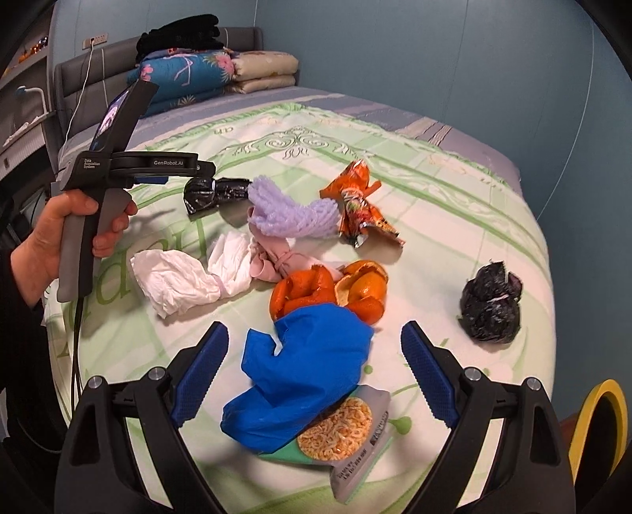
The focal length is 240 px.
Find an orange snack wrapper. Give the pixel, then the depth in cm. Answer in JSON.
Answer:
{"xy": [359, 205], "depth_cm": 27.0}

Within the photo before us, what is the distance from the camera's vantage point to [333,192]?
1.081ft

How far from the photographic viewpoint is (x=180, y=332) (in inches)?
7.18

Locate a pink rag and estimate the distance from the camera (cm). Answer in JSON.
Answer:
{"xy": [272, 257], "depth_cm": 23.3}

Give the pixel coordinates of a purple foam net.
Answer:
(288, 213)

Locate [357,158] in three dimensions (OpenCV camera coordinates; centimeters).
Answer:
(8.9, -20.6, 47.7)

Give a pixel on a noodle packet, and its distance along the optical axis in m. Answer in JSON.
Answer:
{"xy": [347, 439], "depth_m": 0.105}

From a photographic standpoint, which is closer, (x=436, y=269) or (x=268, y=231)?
(x=268, y=231)

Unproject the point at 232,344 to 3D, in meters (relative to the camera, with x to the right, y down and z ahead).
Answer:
(-0.068, 0.072, 0.184)

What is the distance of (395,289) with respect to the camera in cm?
24.5

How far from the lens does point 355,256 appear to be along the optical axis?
0.277 m

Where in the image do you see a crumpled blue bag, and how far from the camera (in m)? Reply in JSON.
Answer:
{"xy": [303, 379], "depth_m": 0.125}

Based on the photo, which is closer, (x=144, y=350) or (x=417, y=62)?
(x=144, y=350)

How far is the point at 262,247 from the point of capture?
0.235 m

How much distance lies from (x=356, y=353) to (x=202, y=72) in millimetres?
1505

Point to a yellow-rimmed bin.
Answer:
[600, 419]

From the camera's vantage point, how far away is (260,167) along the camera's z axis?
0.421 m

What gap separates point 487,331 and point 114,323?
1.184ft

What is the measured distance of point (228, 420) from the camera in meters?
0.109

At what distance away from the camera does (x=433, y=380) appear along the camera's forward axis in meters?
0.074

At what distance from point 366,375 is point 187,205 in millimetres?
297

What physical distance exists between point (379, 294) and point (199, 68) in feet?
4.812

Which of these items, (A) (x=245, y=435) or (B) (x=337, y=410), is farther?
(B) (x=337, y=410)
